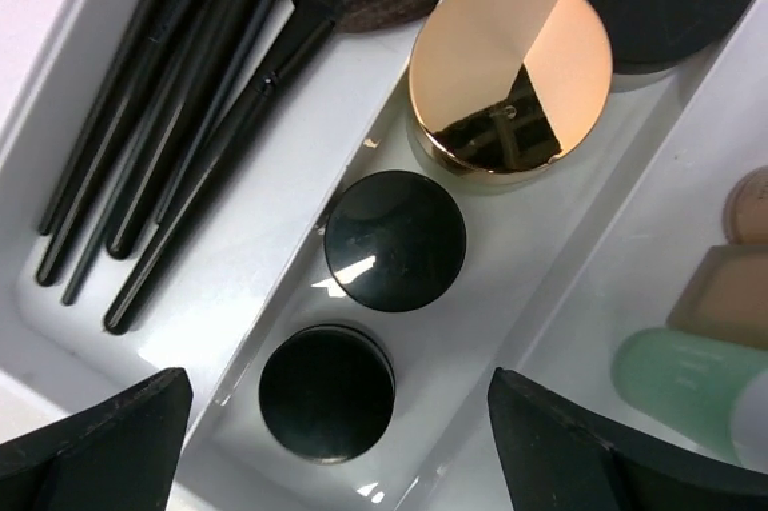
**fingertips to the larger black compact at (656, 28) under 8 centimeters? Return a boolean.**
False

**I'd like the distance from the camera to the gold-lidded jar at (510, 66).**
Around 14.4 centimeters.

**Does the direction the gripper faces take it within 4 centimeters of the gold-lidded jar at (510, 66)? Return a boolean.**
False

